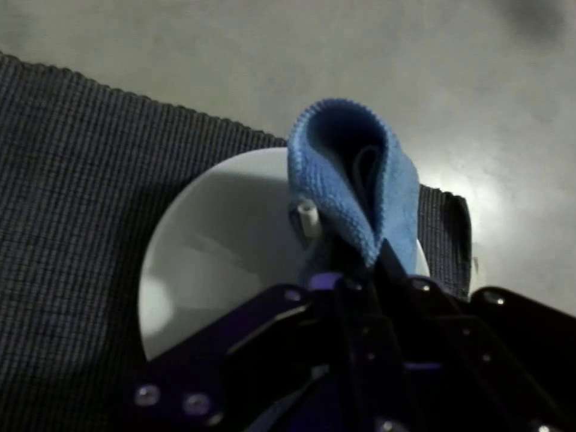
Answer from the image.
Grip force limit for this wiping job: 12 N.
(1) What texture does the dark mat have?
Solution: Ribbed, woven texture
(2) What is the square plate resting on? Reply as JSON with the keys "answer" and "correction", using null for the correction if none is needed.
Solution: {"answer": "a dark ribbed mat", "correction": "the plate is round, not square"}
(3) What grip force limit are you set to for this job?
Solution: 12 N
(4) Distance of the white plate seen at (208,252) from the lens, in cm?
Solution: I'd say 19.1 cm.
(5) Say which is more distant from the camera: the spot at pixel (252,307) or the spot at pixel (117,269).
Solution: That's the spot at pixel (117,269).
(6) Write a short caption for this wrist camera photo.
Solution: Gripper holding a blue cloth over a plate
